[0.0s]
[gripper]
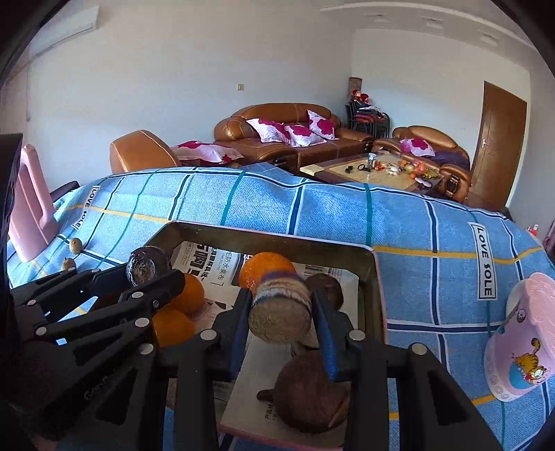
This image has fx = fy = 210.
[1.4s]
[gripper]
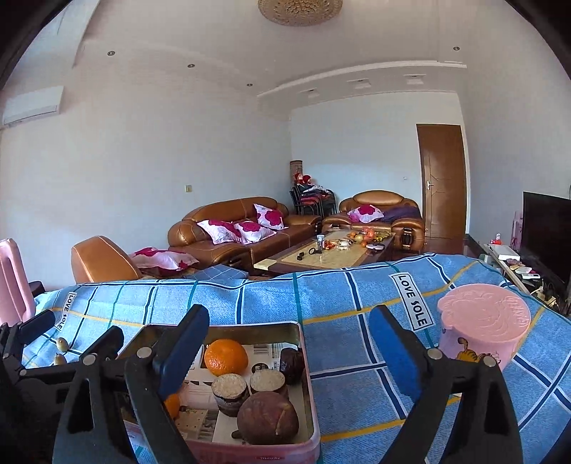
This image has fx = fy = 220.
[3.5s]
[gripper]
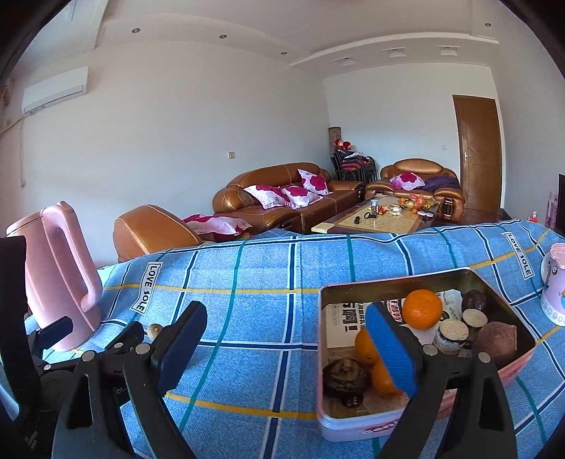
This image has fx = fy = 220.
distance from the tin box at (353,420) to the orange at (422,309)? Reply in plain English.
approx 0.140 meters

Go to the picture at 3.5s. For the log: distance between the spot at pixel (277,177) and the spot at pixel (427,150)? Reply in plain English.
2.788 meters or so.

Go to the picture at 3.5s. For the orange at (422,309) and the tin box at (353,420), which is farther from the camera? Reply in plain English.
The orange.

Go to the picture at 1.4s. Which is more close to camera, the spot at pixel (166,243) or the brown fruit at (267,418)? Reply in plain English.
The brown fruit at (267,418).

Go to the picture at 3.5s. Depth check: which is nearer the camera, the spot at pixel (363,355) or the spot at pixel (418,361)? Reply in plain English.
Closer: the spot at pixel (418,361)

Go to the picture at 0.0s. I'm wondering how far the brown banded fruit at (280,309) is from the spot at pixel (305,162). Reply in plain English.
They're about 2.116 meters apart.

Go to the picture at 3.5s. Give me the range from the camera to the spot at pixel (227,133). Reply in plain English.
The spot at pixel (227,133) sits about 2.423 meters away.

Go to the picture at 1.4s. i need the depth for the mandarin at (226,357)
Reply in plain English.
0.196 meters, roughly.

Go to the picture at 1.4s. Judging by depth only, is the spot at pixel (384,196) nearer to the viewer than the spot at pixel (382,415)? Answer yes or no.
no

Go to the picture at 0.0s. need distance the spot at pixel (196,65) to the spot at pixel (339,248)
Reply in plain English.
2.575 meters or so.

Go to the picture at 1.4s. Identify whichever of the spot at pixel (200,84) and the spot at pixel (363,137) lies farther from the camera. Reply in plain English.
I think the spot at pixel (363,137).

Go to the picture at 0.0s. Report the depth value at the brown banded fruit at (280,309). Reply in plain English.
0.095 meters or so.

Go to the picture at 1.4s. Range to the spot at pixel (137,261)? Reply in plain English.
Looks like 1.135 meters.

